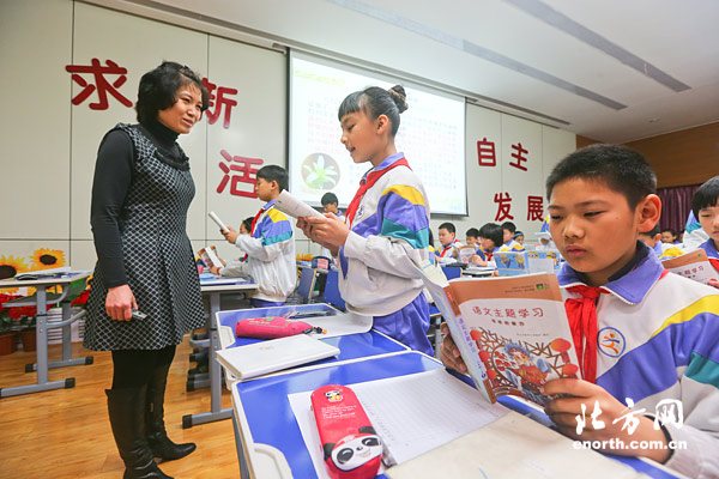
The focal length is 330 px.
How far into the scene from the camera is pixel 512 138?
19.5 ft

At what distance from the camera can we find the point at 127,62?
10.9ft

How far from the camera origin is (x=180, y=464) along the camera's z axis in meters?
1.47

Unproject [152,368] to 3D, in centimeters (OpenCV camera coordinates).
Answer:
(-76, 47, 123)

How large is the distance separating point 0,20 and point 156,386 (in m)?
3.71

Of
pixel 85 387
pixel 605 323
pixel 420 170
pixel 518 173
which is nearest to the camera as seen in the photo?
pixel 605 323

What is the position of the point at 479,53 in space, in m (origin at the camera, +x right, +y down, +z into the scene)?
(1.48, -2.29, 4.11)

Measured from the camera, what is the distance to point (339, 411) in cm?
47

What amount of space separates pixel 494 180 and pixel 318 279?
3936mm

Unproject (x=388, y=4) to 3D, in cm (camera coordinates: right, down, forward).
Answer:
(28, -227, 323)

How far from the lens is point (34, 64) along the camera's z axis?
9.87 feet

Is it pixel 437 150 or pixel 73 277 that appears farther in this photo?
pixel 437 150

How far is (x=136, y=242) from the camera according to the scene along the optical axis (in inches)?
42.5

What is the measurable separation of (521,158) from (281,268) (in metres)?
5.45

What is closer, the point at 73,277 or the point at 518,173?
the point at 73,277

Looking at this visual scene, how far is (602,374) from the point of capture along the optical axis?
58 cm

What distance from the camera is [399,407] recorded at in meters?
0.53

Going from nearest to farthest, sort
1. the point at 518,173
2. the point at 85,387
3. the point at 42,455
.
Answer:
the point at 42,455 < the point at 85,387 < the point at 518,173

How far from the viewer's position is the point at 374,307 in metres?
1.00

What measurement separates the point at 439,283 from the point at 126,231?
3.42ft

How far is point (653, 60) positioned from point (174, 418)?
6513mm

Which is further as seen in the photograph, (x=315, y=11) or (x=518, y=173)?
(x=518, y=173)

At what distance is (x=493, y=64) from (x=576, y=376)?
15.9 ft
